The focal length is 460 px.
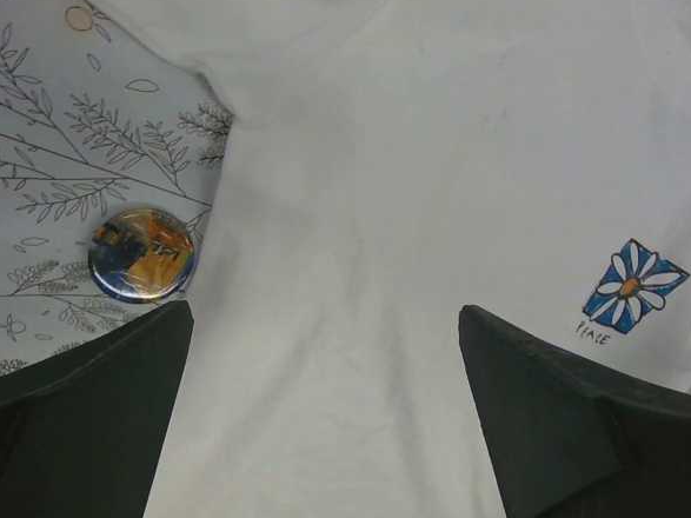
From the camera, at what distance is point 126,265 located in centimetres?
19.3

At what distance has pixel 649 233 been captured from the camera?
36.1 centimetres

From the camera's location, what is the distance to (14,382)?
0.080m

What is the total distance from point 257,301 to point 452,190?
12.4 cm

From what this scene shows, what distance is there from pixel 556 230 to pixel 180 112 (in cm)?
24.7

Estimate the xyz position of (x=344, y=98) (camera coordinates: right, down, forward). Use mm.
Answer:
(-1, -74, 214)

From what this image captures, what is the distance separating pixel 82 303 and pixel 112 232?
3.7cm

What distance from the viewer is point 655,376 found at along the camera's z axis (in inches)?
17.96

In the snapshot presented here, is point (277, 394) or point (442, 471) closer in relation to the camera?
point (277, 394)

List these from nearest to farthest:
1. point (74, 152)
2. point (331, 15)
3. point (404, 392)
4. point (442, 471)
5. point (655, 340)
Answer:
point (74, 152), point (331, 15), point (404, 392), point (442, 471), point (655, 340)

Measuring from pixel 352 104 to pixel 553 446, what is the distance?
17.1 cm

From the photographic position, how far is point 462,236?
277 mm

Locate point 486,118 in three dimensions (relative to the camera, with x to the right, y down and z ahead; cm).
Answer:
(7.6, -7.6, 25.3)

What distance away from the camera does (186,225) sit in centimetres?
20.4

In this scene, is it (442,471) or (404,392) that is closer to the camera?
(404,392)

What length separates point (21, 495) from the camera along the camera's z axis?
0.067 metres

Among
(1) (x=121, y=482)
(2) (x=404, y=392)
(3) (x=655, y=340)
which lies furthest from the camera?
(3) (x=655, y=340)

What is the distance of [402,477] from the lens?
13.52 inches

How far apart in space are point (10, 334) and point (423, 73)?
22.1 centimetres

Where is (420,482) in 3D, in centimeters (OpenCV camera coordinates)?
(5.8, 17.2, 35.7)

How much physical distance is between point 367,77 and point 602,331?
30.1 centimetres

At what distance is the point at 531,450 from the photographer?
9.9 cm

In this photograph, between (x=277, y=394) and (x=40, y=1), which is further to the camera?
(x=277, y=394)
